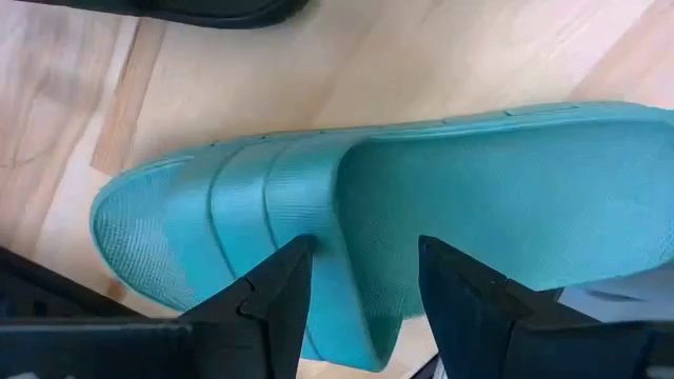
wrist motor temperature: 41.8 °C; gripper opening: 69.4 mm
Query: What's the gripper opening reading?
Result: 69.4 mm
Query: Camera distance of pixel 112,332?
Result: Around 1.4 in.
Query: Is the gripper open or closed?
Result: It's open
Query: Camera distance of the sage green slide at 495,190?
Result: Around 6.3 in.
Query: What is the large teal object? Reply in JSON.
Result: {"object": "slide sandal"}
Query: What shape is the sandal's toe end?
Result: The toe end is rounded.
